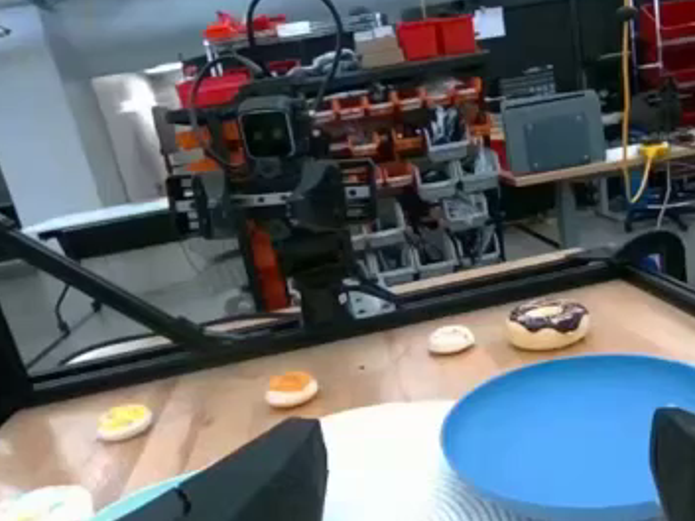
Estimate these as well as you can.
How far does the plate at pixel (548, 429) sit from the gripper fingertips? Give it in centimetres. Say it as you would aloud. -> thirty-five centimetres
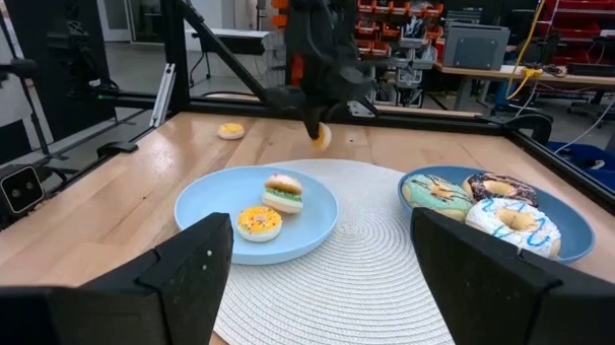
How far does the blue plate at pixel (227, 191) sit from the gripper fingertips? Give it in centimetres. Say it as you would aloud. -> thirty-three centimetres
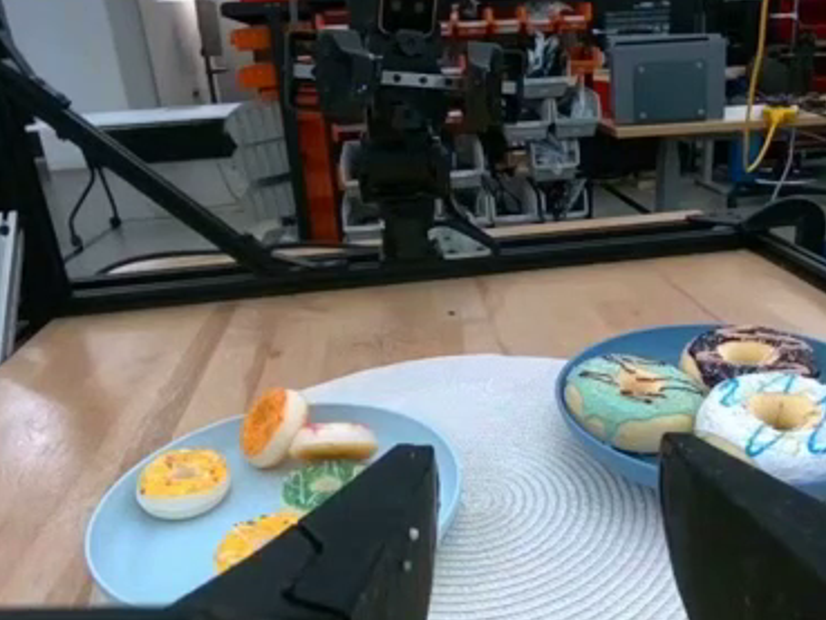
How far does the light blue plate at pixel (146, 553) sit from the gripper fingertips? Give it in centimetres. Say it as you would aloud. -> thirty-one centimetres
